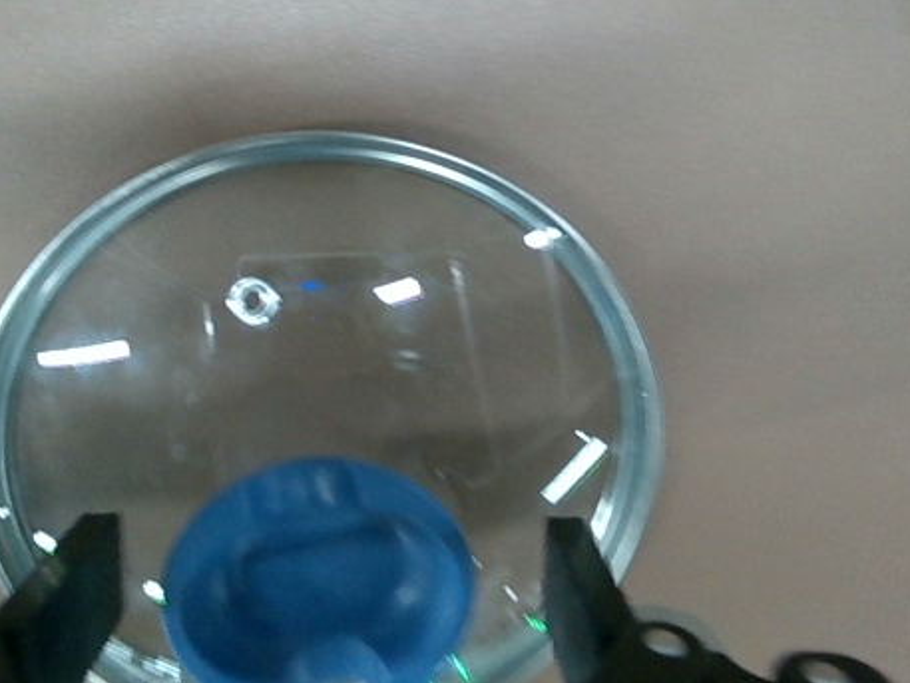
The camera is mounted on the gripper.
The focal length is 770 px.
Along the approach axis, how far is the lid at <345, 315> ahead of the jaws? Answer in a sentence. Counting only the direction the gripper points, the lid at <345, 315> is ahead of the jaw tips by 40 mm.
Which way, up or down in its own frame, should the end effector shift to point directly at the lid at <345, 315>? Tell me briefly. Shift up.
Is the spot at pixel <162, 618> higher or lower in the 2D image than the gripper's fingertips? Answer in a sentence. The spot at pixel <162, 618> is lower in the 2D image.
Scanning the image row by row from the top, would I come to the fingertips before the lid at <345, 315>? No.
